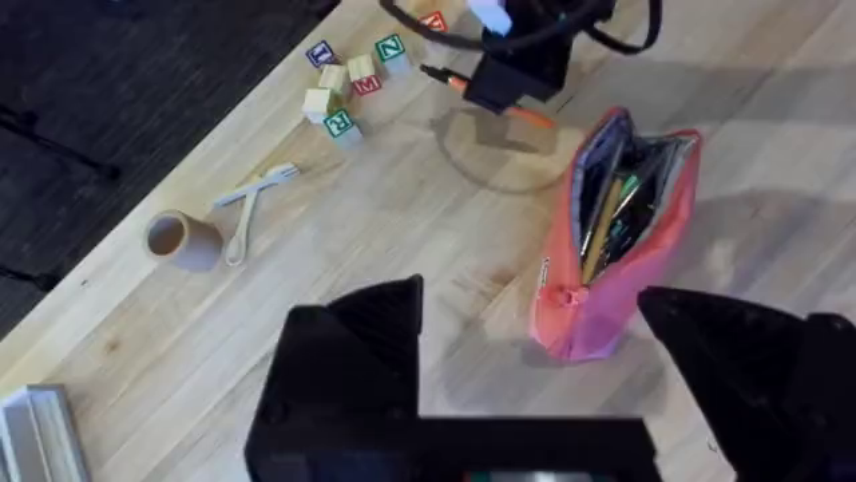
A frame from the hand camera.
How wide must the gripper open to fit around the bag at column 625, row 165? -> around 0.096 m
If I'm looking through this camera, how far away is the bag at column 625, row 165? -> around 0.462 m
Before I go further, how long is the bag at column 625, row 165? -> around 0.216 m
